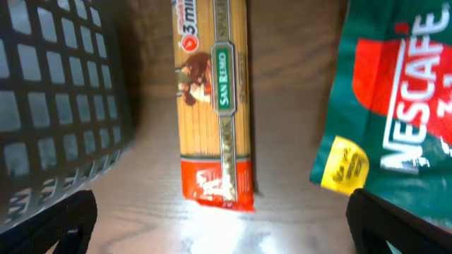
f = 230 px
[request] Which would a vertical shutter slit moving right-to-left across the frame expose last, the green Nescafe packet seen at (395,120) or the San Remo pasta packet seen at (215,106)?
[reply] the San Remo pasta packet
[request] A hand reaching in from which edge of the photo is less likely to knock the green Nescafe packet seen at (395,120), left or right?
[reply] left
